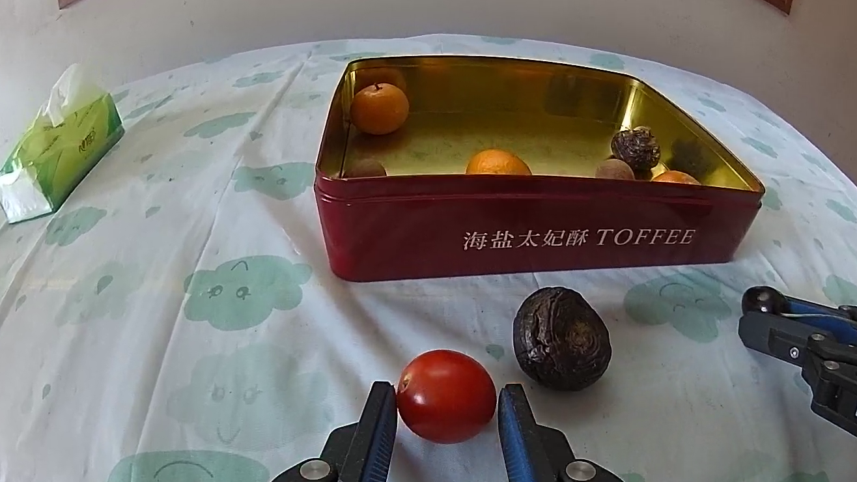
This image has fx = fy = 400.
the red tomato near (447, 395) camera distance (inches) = 4.1
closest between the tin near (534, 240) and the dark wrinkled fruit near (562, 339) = dark wrinkled fruit
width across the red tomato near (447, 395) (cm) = 2.9
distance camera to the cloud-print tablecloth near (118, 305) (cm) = 15.4
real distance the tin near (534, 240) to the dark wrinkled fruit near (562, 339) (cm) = 5.5
